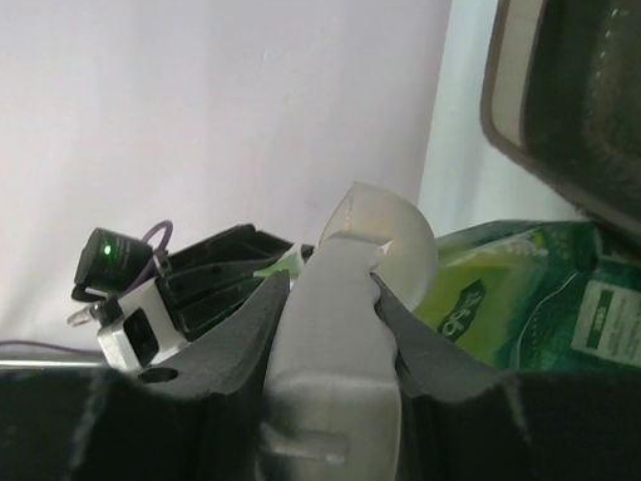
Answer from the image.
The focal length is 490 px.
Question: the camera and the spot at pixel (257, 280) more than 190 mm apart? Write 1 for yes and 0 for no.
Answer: 1

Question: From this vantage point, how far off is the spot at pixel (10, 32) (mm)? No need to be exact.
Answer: 866

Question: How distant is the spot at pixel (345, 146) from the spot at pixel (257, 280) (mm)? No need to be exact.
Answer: 625

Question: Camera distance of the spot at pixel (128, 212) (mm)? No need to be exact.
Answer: 1013

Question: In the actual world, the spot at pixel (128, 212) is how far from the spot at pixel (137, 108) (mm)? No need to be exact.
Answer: 216

